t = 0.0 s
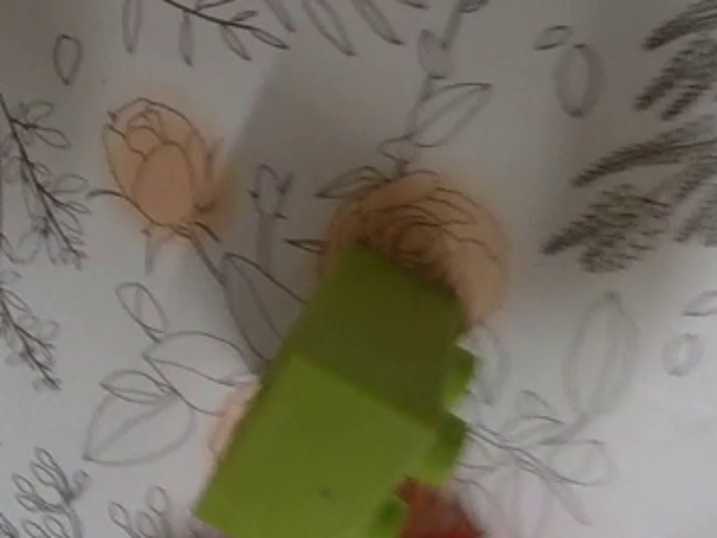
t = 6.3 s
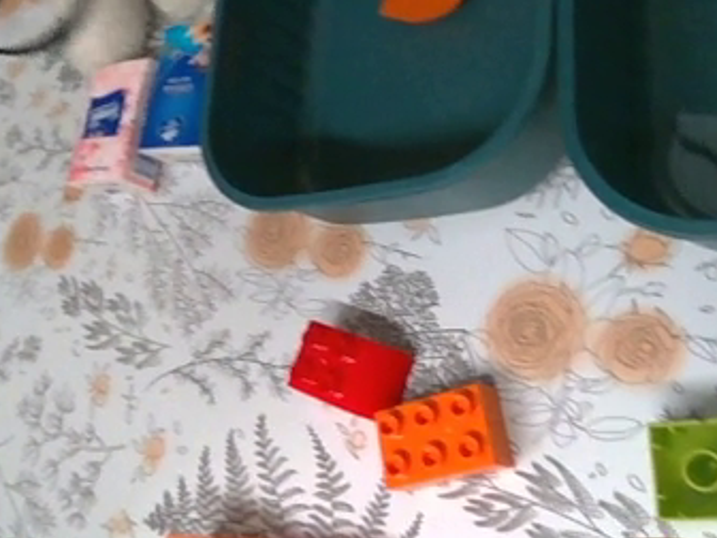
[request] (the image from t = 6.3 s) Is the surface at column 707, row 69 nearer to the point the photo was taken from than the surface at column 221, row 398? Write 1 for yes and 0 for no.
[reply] 1
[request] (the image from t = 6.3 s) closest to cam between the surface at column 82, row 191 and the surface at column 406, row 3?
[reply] surface at column 406, row 3
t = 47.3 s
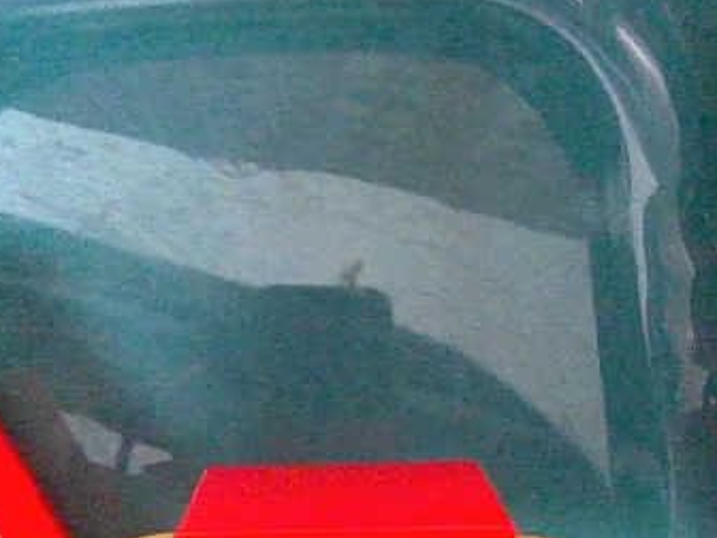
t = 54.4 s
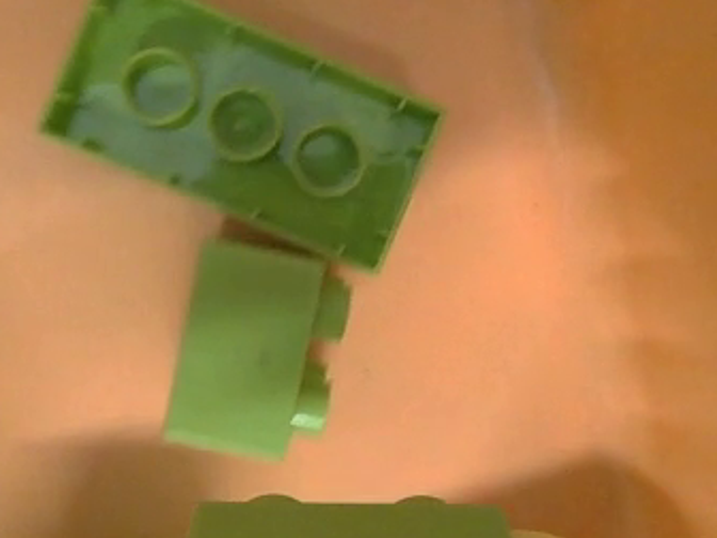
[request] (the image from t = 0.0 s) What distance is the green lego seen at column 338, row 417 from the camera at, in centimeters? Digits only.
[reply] 9.6
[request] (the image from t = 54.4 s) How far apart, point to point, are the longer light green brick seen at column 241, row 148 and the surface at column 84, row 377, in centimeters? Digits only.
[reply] 5.2
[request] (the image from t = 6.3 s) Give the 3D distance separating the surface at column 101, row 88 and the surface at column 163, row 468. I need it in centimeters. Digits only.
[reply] 22.4
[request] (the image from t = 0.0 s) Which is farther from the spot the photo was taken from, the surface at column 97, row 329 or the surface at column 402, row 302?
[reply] surface at column 97, row 329
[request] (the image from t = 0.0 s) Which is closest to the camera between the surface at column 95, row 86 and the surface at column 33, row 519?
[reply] surface at column 95, row 86
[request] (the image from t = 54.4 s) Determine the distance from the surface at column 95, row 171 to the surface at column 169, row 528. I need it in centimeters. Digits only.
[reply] 6.9
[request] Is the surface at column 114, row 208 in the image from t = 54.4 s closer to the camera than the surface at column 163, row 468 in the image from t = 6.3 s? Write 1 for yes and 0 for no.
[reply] 1
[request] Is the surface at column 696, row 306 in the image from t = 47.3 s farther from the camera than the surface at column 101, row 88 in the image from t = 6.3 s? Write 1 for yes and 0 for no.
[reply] 0
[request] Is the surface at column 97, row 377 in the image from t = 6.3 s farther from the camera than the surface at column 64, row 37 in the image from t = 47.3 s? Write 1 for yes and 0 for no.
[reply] 1
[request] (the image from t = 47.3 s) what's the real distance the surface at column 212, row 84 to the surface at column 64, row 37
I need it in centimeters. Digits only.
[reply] 2.4
